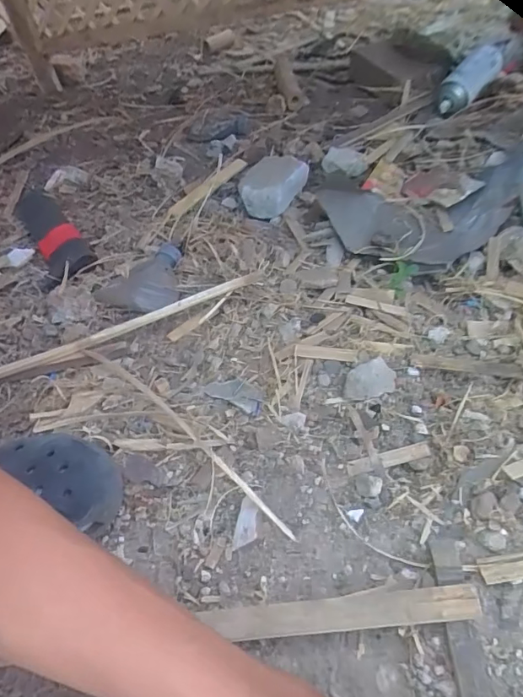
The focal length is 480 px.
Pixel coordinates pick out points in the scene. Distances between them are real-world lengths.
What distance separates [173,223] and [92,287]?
172 millimetres

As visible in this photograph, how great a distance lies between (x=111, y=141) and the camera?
0.939 meters

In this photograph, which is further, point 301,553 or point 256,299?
point 256,299

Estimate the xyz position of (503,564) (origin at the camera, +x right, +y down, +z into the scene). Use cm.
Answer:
(17.9, 16.0, 36.0)

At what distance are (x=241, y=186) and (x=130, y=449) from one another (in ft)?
1.508

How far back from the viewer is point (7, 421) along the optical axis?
50.7 centimetres

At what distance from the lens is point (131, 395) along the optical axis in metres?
0.501

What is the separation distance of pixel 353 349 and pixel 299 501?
167mm

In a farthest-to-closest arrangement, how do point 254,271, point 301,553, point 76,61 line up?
1. point 76,61
2. point 254,271
3. point 301,553

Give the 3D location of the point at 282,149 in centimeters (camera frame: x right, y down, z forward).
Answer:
(3.6, -34.7, 84.7)

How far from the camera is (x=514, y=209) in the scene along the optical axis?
25.23 inches

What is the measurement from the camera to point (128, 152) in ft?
2.990

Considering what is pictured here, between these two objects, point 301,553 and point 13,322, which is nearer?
point 301,553

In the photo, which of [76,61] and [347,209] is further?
[76,61]

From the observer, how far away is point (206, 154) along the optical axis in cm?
90.7

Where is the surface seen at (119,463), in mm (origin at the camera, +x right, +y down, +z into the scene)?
(-129, 105, 442)

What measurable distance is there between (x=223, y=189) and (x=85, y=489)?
1.866 ft

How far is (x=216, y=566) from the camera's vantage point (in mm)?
387

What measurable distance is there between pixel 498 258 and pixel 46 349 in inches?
21.64

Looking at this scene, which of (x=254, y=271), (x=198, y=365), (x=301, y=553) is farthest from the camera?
(x=254, y=271)

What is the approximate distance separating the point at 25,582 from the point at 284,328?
351 mm

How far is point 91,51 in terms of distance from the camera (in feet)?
4.255

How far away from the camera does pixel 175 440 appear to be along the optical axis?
0.458 meters
